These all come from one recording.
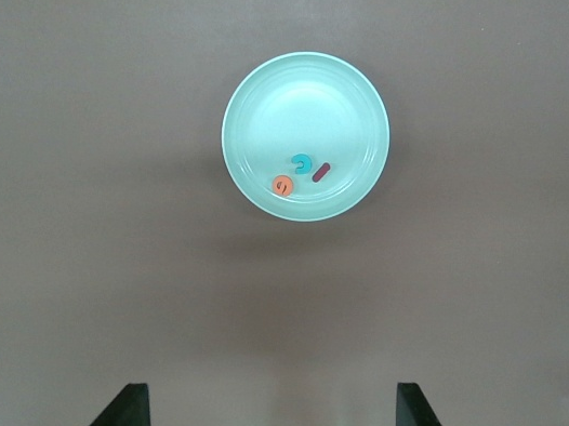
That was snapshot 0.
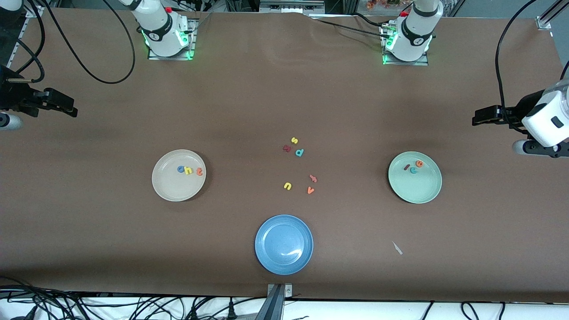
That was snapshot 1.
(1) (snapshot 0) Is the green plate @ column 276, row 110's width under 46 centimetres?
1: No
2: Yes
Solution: 2
